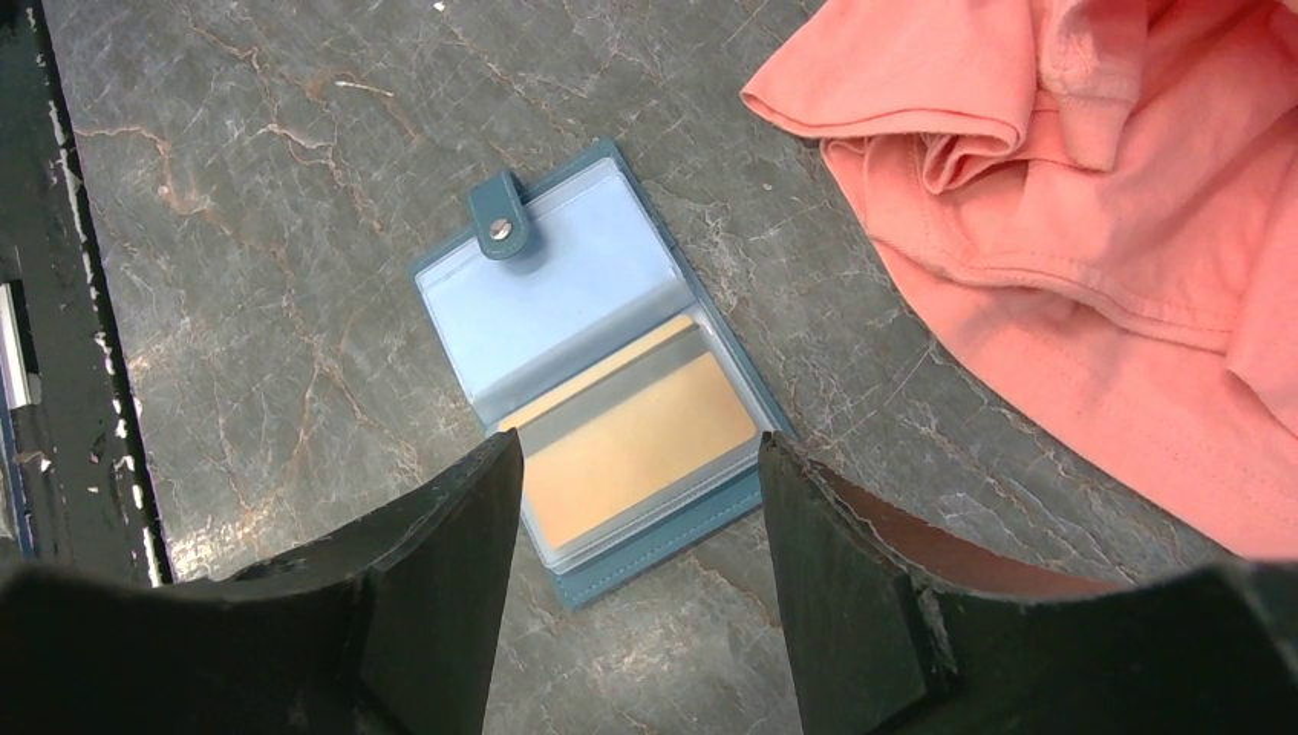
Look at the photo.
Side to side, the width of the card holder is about 10 cm.
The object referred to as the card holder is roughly 16 cm long.
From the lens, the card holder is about 25 cm away.
